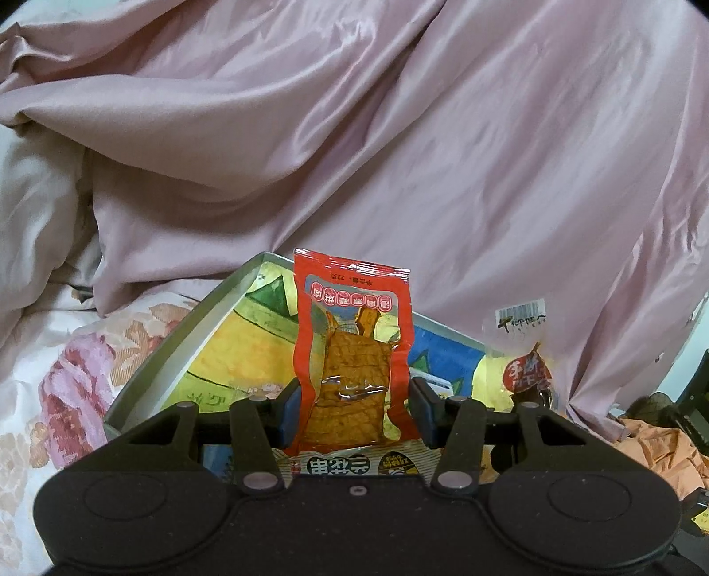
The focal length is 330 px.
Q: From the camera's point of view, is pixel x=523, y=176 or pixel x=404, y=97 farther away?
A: I think pixel x=523, y=176.
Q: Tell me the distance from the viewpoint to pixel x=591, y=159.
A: It's roughly 33.9 cm from the lens.
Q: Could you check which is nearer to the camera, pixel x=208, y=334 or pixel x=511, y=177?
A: The nearer one is pixel x=208, y=334.
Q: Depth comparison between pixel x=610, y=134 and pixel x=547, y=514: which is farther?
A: pixel x=610, y=134
